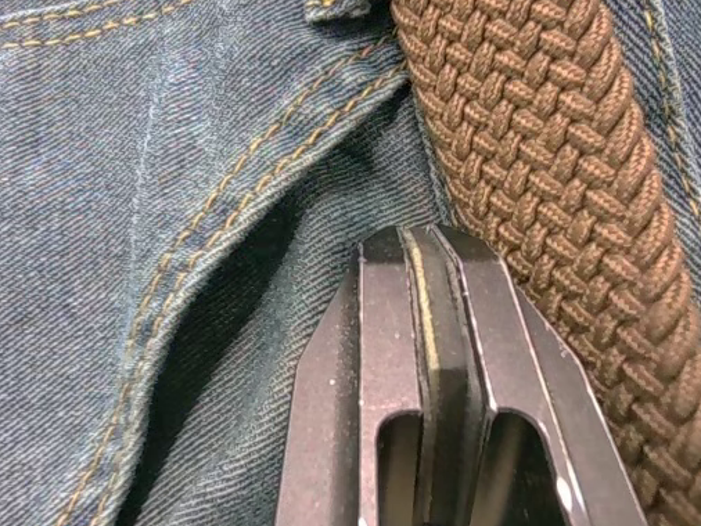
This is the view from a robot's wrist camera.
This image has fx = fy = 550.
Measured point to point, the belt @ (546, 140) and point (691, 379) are 3.7 centimetres apart.
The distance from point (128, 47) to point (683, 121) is 10.5 centimetres.
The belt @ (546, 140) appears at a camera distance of 7.5 centimetres.
